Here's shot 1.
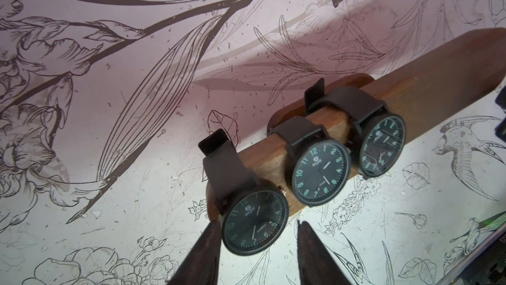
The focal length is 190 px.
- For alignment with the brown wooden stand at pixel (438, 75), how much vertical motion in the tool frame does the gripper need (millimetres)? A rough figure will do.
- Up 57 mm.
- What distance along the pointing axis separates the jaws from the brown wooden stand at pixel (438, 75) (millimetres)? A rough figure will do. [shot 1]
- 69 mm.
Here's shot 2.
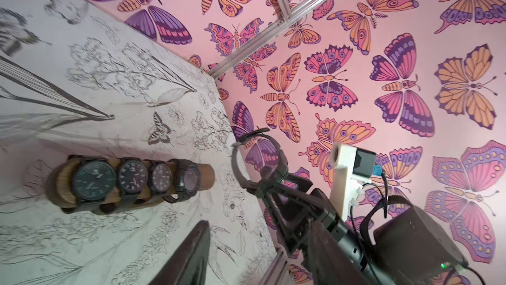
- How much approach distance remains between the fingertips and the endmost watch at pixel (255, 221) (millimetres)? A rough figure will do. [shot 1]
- 6 mm.
